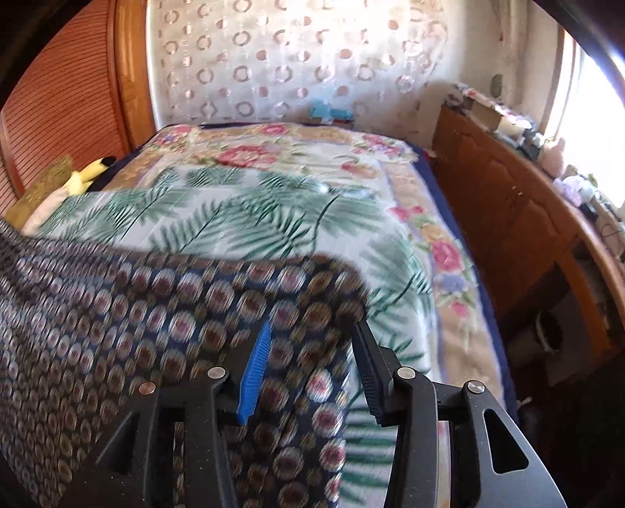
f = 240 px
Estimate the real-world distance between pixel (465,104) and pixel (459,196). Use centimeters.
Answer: 68.8 centimeters
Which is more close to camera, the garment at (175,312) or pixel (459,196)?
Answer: the garment at (175,312)
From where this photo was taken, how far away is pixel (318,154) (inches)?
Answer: 36.6 inches
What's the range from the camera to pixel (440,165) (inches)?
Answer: 58.9 inches
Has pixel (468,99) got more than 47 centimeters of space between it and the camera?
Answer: yes
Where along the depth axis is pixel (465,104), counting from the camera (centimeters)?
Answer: 111.9 centimeters
